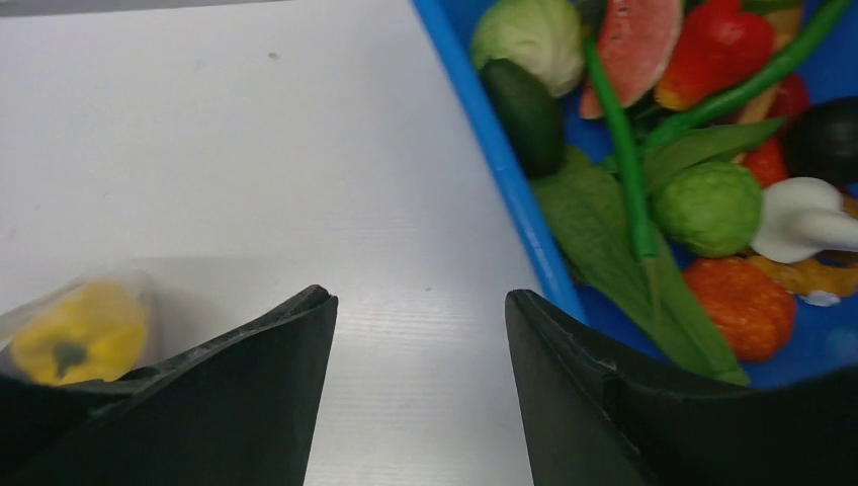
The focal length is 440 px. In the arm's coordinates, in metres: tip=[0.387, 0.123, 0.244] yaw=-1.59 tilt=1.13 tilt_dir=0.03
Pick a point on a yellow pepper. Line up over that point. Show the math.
Yellow pepper: pixel (79, 344)
Where the gripper would land: (453, 331)
Gap right in the image ≈ -0.254 m
Gap up in the image ≈ -0.015 m
Image right, in the arm's axes = (cos(yaw), sin(yaw)) = (cos(-1.59), sin(-1.59)) = (-0.019, -1.000)
Image up, in the arm's axes = (-sin(yaw), cos(yaw)) = (1.000, -0.019)
Move = gap right × image right + gap up × image up = -0.254 × (-0.019, -1.000) + (-0.015) × (1.000, -0.019) = (-0.010, 0.254) m
New position = tip + move = (0.387, 0.123) + (-0.010, 0.254) = (0.377, 0.377) m
Length of the move = √((-0.010)² + 0.254²) = 0.254 m
Already lined up (within 0.02 m)? 0.254 ≥ 0.02, so no
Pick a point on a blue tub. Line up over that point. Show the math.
Blue tub: pixel (821, 349)
Where the gripper would land: (453, 331)
Gap right in the image ≈ 0.269 m
Gap up in the image ≈ -0.017 m
Image right, in the arm's axes = (cos(yaw), sin(yaw)) = (cos(-1.59), sin(-1.59)) = (-0.019, -1.000)
Image up, in the arm's axes = (-sin(yaw), cos(yaw)) = (1.000, -0.019)
Move = gap right × image right + gap up × image up = 0.269 × (-0.019, -1.000) + (-0.017) × (1.000, -0.019) = (-0.022, -0.269) m
New position = tip + move = (0.387, 0.123) + (-0.022, -0.269) = (0.365, -0.146) m
Length of the move = √((-0.022)² + (-0.269)²) = 0.270 m
Already lined up (within 0.02 m)? 0.270 ≥ 0.02, so no
